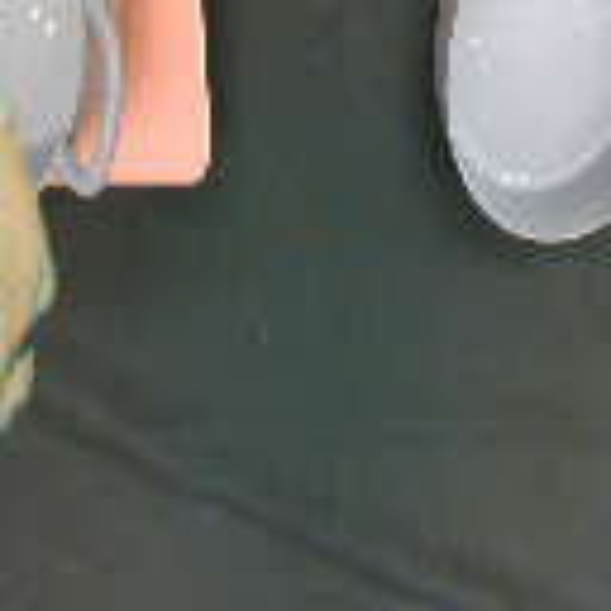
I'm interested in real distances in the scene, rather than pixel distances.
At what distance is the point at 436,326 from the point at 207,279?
13.1cm

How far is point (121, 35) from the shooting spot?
0.838ft

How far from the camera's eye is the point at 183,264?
0.313m

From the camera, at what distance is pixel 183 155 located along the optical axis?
272 millimetres

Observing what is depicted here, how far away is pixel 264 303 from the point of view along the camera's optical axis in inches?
12.73

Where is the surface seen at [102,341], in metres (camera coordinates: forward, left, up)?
(0.319, 0.111, -0.012)

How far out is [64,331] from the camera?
316 mm

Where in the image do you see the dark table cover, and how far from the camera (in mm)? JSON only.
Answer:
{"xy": [312, 408], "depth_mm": 342}

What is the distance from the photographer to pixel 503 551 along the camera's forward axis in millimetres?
373

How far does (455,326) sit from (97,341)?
200 mm

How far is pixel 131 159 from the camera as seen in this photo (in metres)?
0.270

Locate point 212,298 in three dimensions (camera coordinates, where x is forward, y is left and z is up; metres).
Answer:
(0.320, 0.051, 0.005)

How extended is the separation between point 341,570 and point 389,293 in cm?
13.8

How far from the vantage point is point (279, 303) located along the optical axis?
0.324 meters

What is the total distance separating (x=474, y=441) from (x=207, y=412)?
0.160 metres
